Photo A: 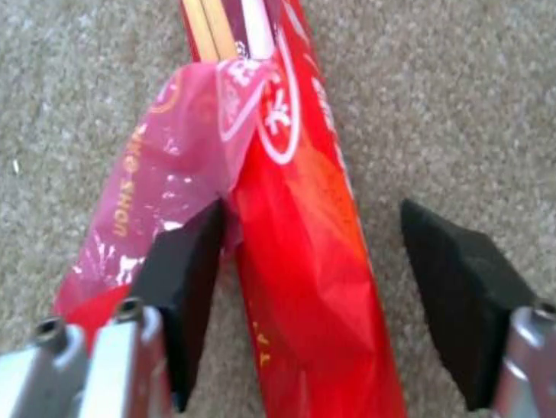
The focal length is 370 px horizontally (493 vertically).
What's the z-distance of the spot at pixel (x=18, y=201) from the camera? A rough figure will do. 136 mm
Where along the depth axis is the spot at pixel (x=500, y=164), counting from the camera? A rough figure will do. 118 mm
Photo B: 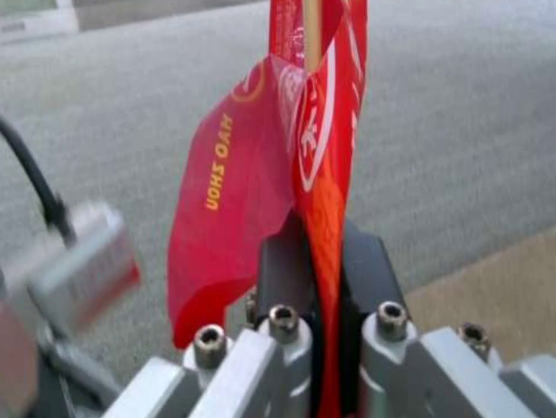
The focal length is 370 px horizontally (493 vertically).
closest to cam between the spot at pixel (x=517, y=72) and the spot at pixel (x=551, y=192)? the spot at pixel (x=551, y=192)
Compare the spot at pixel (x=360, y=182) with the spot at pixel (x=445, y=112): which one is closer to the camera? the spot at pixel (x=360, y=182)
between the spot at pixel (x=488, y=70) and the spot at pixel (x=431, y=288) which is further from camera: the spot at pixel (x=488, y=70)
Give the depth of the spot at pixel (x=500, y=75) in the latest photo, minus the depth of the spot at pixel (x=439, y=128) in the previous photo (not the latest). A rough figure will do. 1288 mm
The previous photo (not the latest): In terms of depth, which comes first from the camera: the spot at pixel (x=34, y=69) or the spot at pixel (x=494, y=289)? the spot at pixel (x=494, y=289)
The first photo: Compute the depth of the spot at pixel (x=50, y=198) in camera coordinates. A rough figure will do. 134 mm
